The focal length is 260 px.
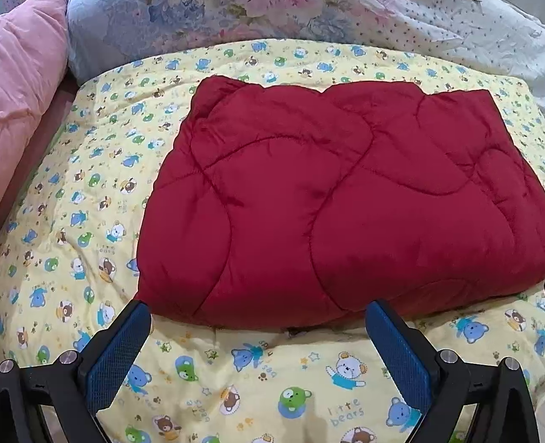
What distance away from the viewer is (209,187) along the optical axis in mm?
253

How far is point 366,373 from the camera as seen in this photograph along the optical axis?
0.201 metres

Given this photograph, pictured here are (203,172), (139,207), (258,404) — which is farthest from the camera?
(139,207)

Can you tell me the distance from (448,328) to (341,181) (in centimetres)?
18.0

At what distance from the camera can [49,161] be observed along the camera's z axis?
471 mm

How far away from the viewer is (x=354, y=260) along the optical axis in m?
0.198

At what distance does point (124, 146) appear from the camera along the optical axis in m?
0.473

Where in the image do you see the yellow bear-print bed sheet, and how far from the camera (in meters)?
(254,394), 0.203 meters

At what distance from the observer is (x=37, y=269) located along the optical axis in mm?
290

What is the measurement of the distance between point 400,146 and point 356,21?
0.518 metres

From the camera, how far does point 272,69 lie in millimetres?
569

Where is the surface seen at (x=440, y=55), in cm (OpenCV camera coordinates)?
(50.2, -47.9, 54.8)

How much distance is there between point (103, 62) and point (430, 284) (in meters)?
0.919

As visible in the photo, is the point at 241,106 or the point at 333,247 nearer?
the point at 333,247

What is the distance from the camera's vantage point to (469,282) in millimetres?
186

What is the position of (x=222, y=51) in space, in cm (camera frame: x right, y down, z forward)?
(-12.5, -44.7, 59.2)

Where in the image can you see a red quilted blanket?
(343, 207)

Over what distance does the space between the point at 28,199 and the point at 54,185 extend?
3.19 inches

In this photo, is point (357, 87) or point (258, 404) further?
point (357, 87)
